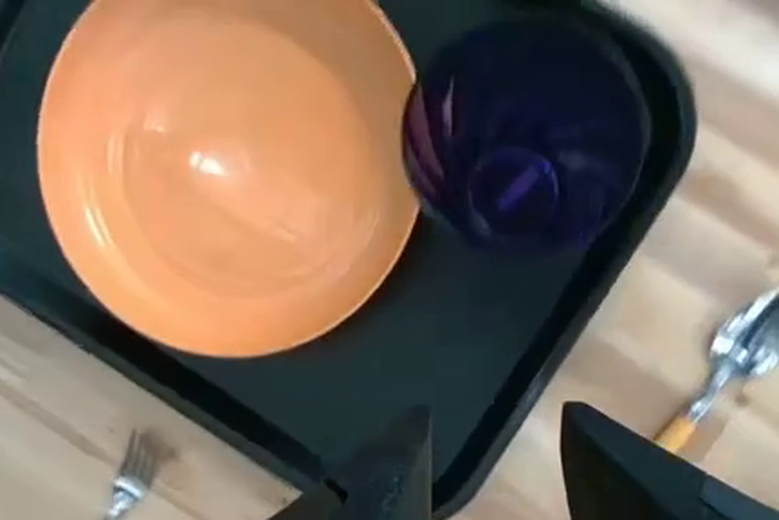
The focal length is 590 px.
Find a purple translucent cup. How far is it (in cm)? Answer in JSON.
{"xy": [527, 114], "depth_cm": 36.8}
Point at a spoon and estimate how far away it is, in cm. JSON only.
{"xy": [754, 340], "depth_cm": 36.7}
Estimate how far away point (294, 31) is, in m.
0.371
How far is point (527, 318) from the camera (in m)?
0.381
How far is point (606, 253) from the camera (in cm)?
36.8
